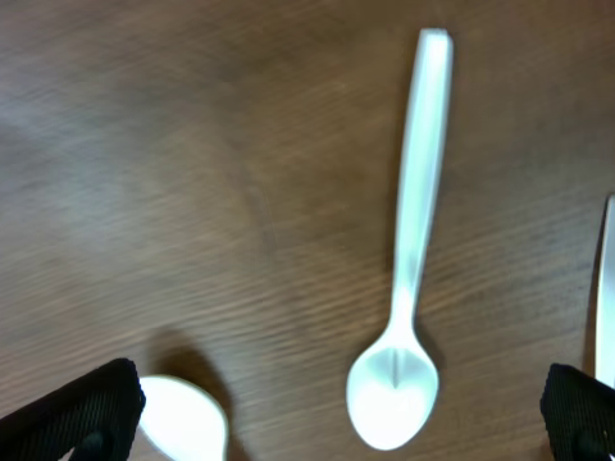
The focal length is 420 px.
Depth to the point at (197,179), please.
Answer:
5.8 inches
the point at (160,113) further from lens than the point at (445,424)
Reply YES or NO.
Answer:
NO
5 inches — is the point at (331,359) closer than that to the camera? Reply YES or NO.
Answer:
NO
